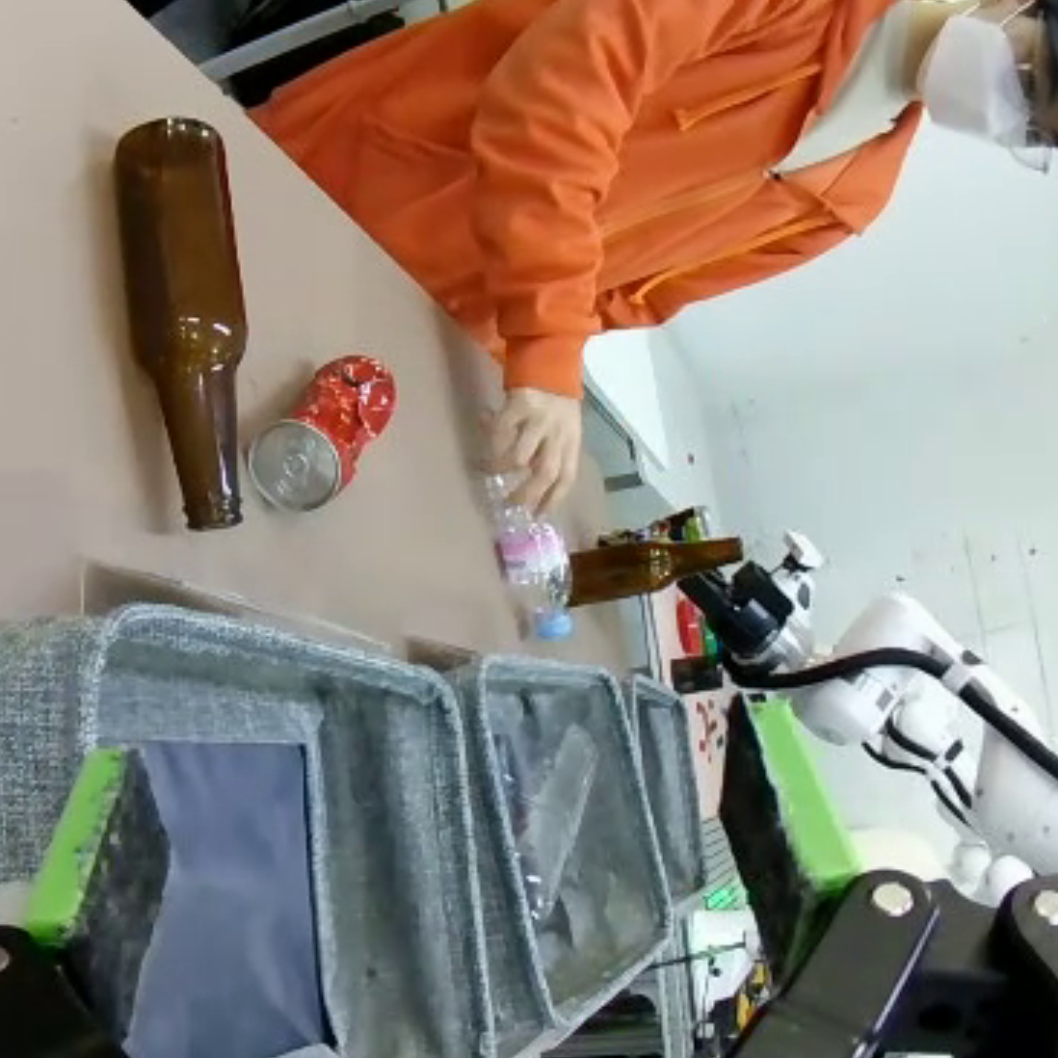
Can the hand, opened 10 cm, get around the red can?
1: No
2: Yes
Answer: 2: Yes
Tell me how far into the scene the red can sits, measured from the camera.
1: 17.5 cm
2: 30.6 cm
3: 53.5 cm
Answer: 3: 53.5 cm
